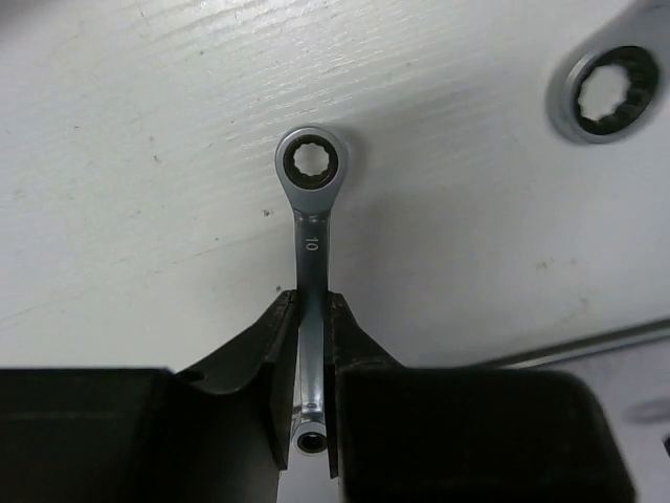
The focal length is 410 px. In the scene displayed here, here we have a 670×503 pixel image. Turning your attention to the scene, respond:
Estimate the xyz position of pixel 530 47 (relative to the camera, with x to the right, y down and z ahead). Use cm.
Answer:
(6.6, -6.7, 13.1)

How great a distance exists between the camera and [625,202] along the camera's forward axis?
0.153 meters

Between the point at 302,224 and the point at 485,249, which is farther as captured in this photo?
the point at 485,249

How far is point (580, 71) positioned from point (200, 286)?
161 mm

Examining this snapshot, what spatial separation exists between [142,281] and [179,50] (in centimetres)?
9.5

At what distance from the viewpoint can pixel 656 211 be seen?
15.4 centimetres

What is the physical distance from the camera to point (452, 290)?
0.174m

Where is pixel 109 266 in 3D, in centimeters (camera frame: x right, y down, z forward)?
(-9.4, 0.5, 17.6)

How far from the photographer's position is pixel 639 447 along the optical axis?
0.691 feet

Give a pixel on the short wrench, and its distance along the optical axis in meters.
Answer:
(311, 210), 0.127 meters

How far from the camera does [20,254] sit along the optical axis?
17.5 centimetres

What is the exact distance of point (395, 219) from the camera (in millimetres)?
160

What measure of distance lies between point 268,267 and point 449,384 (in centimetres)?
14.4

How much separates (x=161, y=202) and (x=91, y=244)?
0.128ft

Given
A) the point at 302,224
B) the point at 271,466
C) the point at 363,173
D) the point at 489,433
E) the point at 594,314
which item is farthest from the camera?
the point at 594,314

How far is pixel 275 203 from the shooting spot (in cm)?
16.0

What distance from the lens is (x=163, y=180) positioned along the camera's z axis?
157 millimetres

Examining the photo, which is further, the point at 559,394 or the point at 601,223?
the point at 601,223
